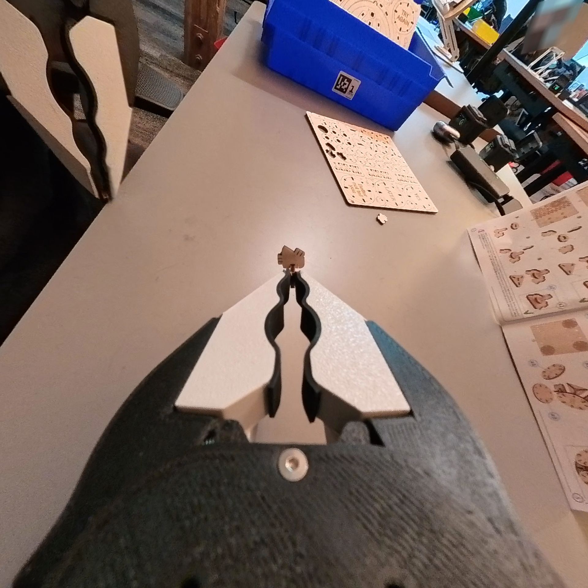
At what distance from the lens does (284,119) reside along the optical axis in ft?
1.15

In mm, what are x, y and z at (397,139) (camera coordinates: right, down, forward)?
(200, -298, 475)

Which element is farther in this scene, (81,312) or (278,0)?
(278,0)

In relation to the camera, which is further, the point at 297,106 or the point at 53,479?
the point at 297,106

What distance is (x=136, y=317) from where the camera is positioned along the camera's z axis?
162 millimetres

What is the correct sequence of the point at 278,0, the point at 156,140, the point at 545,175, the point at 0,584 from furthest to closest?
the point at 545,175 > the point at 278,0 > the point at 156,140 > the point at 0,584

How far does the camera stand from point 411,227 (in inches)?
13.59

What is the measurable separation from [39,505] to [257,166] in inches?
11.87

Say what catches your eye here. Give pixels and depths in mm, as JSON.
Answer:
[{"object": "grey table", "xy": [177, 261], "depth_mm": 191}, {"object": "blue bin", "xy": [347, 59], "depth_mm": 386}, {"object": "open instruction booklet", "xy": [541, 287], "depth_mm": 303}]

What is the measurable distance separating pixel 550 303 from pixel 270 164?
366 mm

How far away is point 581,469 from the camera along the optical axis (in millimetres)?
227

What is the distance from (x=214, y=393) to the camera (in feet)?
0.22

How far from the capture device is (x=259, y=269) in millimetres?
216

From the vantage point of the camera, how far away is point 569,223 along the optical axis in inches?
12.39

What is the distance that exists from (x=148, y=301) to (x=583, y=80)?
22.668 feet

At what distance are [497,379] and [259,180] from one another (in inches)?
13.24

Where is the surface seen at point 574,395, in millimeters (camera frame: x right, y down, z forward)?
(280, 102, 247)

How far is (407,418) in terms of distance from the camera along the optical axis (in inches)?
2.46
